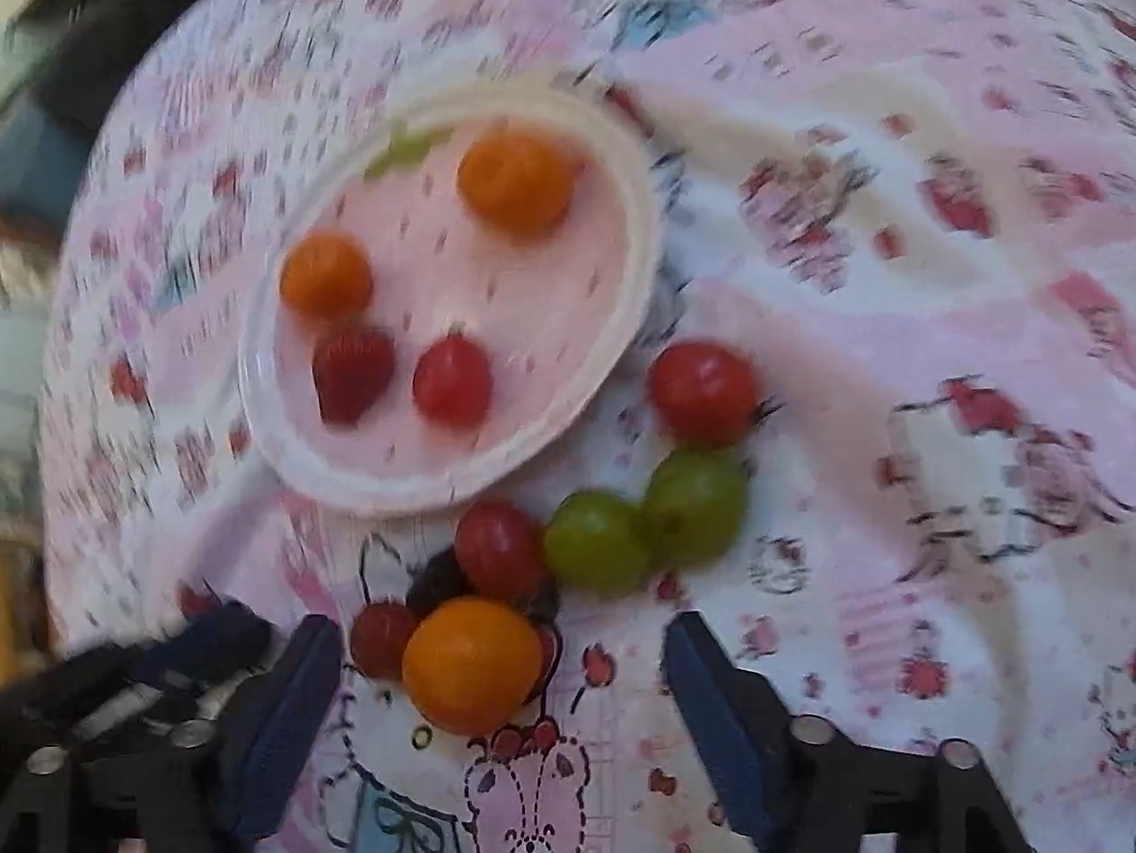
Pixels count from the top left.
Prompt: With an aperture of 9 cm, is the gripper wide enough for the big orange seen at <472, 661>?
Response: yep

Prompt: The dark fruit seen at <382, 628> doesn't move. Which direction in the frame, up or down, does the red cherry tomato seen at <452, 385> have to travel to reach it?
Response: down

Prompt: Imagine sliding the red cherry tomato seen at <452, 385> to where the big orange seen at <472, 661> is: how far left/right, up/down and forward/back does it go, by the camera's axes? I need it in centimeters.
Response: right: 0.9 cm / down: 8.3 cm / back: 4.2 cm

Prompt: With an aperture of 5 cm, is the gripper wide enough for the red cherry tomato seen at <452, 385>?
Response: yep

